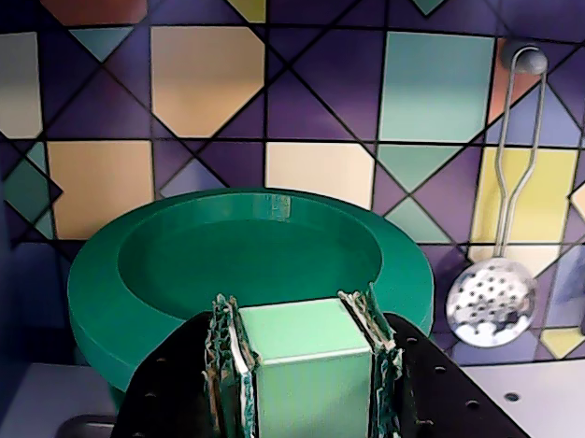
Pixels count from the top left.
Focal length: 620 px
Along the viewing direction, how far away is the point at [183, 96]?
Depth: 0.275m.
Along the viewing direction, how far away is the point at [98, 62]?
0.269m.
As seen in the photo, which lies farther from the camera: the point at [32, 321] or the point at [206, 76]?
The point at [32, 321] is deeper.
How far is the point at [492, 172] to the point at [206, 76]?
Estimated: 0.148m.
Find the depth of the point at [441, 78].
Roughly 0.280m from the viewpoint.
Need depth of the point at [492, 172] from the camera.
0.302m, roughly.
